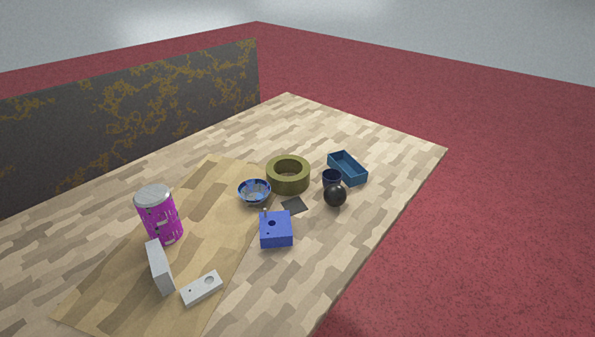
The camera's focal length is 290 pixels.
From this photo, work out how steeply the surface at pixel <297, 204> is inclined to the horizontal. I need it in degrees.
0
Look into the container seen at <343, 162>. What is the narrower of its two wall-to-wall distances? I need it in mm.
52
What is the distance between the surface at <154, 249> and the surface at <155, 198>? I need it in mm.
93
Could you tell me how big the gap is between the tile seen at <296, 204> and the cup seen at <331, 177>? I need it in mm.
68
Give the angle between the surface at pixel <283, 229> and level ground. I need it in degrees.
0
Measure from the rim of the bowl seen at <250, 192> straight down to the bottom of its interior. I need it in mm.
30
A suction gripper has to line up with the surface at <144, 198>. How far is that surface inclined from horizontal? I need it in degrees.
0
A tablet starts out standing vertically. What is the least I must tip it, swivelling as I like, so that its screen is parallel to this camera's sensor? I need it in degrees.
38
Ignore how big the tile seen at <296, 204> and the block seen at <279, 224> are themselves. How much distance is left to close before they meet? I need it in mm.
12
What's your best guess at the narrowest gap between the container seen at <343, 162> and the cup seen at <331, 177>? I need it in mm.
19
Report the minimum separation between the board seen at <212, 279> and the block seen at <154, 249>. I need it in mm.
10
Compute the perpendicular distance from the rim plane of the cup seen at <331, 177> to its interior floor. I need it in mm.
41
